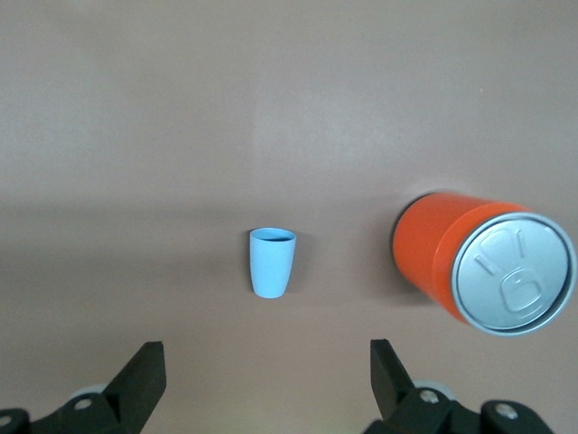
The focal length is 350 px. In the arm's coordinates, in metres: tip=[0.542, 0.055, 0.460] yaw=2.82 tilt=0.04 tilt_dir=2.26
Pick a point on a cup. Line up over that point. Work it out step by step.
Cup: pixel (272, 244)
Spot straight below the gripper: (272, 216)
Offset right in the image ≈ -0.002 m
Offset up in the image ≈ -0.038 m
Image right, in the arm's axes = (cos(yaw), sin(yaw)) = (cos(2.82), sin(2.82)) = (-0.949, 0.316)
Image up, in the arm's axes = (-sin(yaw), cos(yaw)) = (-0.316, -0.949)
Move = offset right × image right + offset up × image up = -0.002 × (-0.949, 0.316) + (-0.038) × (-0.316, -0.949) = (0.014, 0.035) m
Goal = tip + move = (0.542, 0.055) + (0.014, 0.035) = (0.556, 0.090) m
Length of the move = √(0.014² + 0.035²) = 0.038 m
Already lined up (within 0.02 m)? 0.038 ≥ 0.02, so no
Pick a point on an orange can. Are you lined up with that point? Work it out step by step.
Orange can: pixel (494, 261)
Spot straight below the gripper: (272, 216)
Offset right in the image ≈ 0.278 m
Offset up in the image ≈ -0.036 m
Image right, in the arm's axes = (cos(yaw), sin(yaw)) = (cos(2.82), sin(2.82)) = (-0.949, 0.316)
Image up, in the arm's axes = (-sin(yaw), cos(yaw)) = (-0.316, -0.949)
Move = offset right × image right + offset up × image up = 0.278 × (-0.949, 0.316) + (-0.036) × (-0.316, -0.949) = (-0.252, 0.122) m
Goal = tip + move = (0.542, 0.055) + (-0.252, 0.122) = (0.290, 0.177) m
Length of the move = √((-0.252)² + 0.122²) = 0.280 m
Lined up (within 0.02 m)? 0.280 ≥ 0.02, so no
